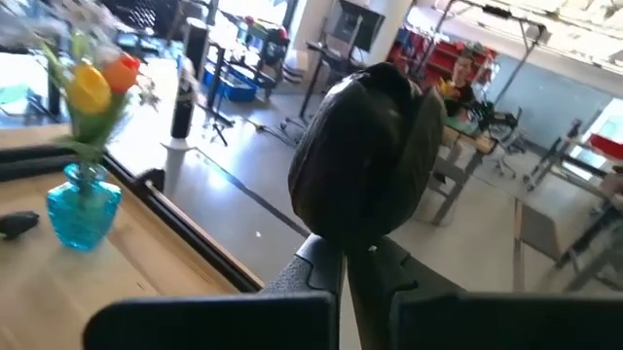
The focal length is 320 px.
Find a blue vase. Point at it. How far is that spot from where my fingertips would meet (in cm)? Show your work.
Where the fingertips would meet: pixel (349, 230), depth ≈ 10.9 cm
Blue vase: pixel (85, 199), depth ≈ 43.7 cm
Ahead = object depth - fingertip depth = 43.7 - 10.9 = 32.8 cm
Right of the fingertips ≈ -33.7 cm
Down from the fingertips ≈ 1.4 cm
Straight-line distance = √(ahead² + right² + down²) = √(32.8² + (-33.7)² + 1.4²) = 47.0 cm
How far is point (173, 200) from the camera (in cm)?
204.5
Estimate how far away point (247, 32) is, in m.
3.791
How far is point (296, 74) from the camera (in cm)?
453.8
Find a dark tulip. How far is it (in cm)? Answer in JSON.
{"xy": [351, 212], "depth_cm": 8.6}
